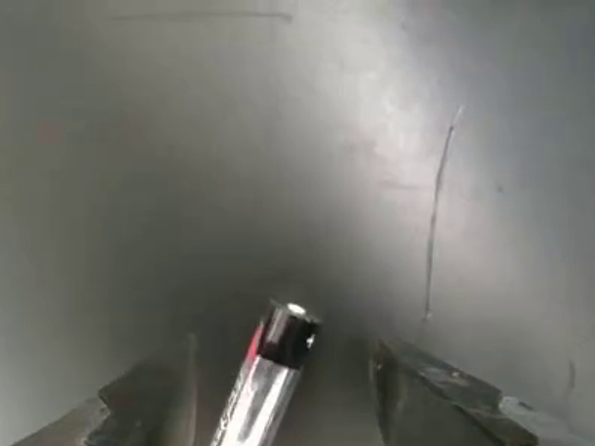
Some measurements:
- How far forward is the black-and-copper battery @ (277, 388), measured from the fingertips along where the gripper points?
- 12 millimeters
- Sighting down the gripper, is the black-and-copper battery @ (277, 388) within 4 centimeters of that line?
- Yep
